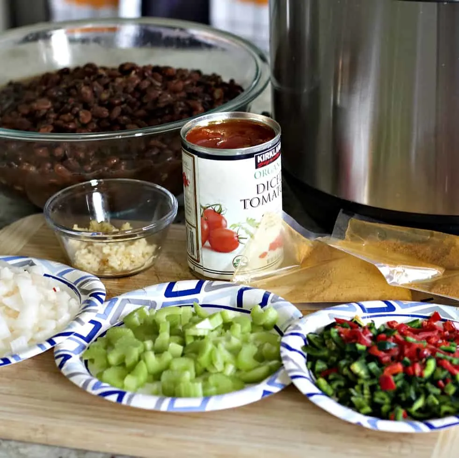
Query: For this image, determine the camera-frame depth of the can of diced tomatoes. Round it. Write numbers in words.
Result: seventy-eight centimetres
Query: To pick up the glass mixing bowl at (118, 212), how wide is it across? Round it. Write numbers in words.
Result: ten centimetres
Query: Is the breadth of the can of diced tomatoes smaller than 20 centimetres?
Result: yes
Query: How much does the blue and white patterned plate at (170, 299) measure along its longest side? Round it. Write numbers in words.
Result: seventeen centimetres
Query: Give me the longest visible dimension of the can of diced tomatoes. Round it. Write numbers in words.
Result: twelve centimetres
